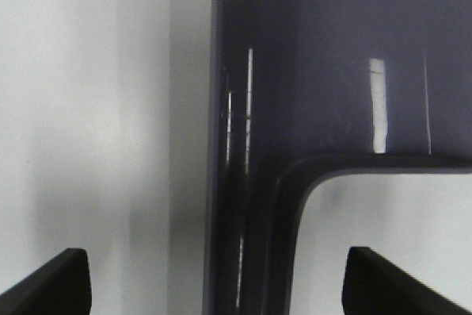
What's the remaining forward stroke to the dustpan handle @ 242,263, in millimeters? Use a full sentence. Depth-wise, along the approach, the dustpan handle @ 242,263 lies in front of the fingers by 35 millimeters.
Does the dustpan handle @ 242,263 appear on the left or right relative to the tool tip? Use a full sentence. Horizontally, the dustpan handle @ 242,263 is offset from the gripper to the right.
